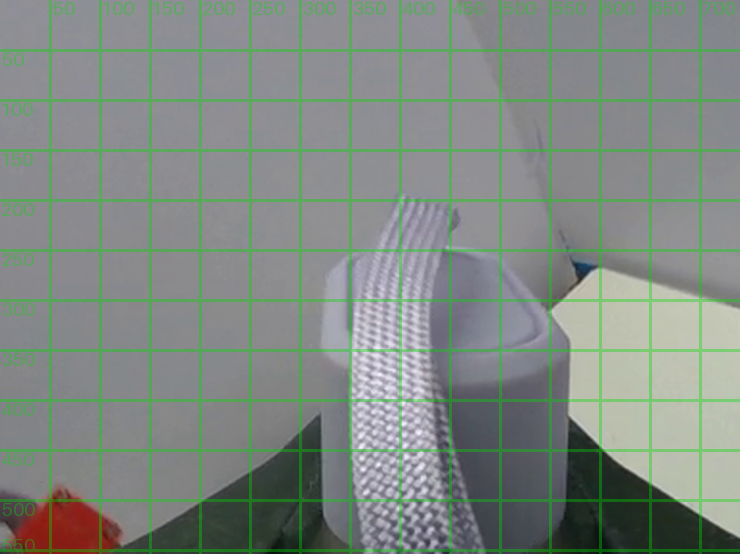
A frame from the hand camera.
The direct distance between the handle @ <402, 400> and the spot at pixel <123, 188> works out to 65.3 cm.
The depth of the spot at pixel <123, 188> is 69.8 cm.
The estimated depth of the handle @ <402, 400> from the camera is 8.2 cm.
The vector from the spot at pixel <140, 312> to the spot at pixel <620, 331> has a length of 45.7 cm.
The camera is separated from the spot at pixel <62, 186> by 67.4 cm.
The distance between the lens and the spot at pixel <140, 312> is 72.7 cm.
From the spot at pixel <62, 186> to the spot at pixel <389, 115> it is 30.2 cm.
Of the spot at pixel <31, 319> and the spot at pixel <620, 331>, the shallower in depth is the spot at pixel <31, 319>.
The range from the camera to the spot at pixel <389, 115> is 80.8 cm.
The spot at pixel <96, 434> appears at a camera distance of 72.9 cm.
